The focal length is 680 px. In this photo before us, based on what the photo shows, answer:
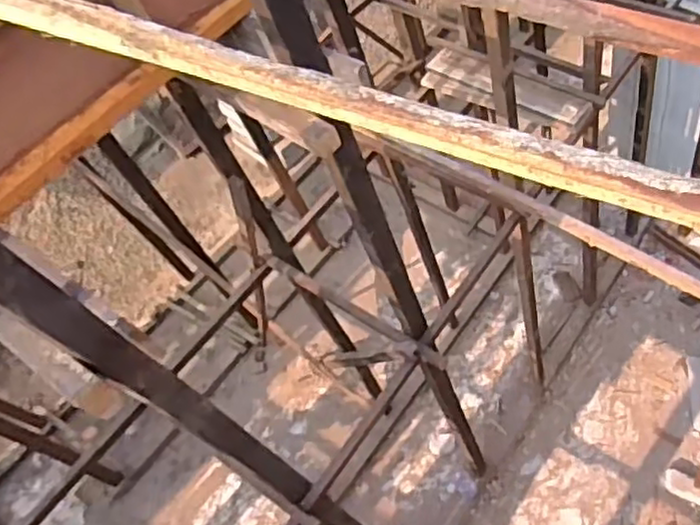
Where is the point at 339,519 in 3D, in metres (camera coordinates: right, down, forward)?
(-0.008, 0.930, 2.628)

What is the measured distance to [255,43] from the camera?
1.452m

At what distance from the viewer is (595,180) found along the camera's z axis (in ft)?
1.973

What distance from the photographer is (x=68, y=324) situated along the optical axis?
116.3cm

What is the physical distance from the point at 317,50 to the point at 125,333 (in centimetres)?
58.6

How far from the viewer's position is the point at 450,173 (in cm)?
239.0

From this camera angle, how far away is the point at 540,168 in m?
0.628

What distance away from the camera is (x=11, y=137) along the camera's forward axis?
126.5 centimetres

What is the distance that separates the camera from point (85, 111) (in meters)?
1.303

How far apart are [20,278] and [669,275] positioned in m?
1.685

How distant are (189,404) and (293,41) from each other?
29.41 inches

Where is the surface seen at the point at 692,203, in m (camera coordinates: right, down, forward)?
(0.306, -0.052, 0.559)

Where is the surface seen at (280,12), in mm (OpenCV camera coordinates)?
(-106, -421, 1175)

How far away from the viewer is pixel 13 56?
47.76 inches

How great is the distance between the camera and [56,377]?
120.5cm
